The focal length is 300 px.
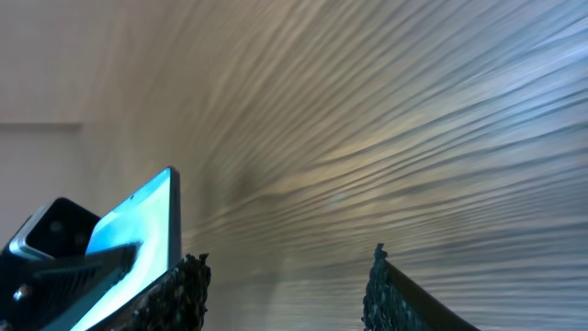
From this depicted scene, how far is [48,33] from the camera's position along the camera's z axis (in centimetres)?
48.2

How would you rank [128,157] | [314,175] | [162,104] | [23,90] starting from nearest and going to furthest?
[314,175]
[162,104]
[128,157]
[23,90]

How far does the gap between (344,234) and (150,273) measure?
0.123 metres

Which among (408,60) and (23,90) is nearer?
(408,60)

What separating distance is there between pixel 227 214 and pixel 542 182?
260 millimetres

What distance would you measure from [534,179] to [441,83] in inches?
2.41

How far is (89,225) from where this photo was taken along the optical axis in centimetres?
22.8

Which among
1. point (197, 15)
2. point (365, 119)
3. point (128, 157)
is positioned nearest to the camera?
point (365, 119)

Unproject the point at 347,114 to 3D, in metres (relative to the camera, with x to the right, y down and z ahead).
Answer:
(0.037, -0.032, 0.195)

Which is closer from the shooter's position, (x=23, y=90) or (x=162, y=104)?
(x=162, y=104)

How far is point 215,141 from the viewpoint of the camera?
0.313 metres

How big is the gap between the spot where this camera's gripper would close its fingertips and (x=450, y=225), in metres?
0.105

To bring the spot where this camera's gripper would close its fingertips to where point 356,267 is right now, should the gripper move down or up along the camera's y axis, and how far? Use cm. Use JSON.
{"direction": "down", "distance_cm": 3.5}

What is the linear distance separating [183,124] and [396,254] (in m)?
0.284

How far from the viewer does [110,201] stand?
0.651 metres

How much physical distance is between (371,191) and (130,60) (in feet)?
1.483

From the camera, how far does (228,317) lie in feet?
1.109

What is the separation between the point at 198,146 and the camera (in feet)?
1.112

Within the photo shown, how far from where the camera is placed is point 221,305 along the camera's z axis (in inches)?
13.60

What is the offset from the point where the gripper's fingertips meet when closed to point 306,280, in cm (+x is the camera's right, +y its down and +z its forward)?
(1.2, 5.9, 14.5)

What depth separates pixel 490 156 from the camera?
0.463ft

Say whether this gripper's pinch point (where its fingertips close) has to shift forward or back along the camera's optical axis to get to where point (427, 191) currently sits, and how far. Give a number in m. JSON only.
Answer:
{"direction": "forward", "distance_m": 0.069}

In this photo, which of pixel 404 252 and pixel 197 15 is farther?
pixel 197 15

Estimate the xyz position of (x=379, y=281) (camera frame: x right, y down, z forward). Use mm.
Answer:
(26, 34, 86)

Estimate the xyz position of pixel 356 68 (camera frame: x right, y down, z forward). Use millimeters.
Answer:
(41, -60, 186)

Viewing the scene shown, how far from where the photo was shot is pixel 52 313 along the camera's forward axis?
0.494 feet

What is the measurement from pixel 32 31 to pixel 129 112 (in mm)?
187
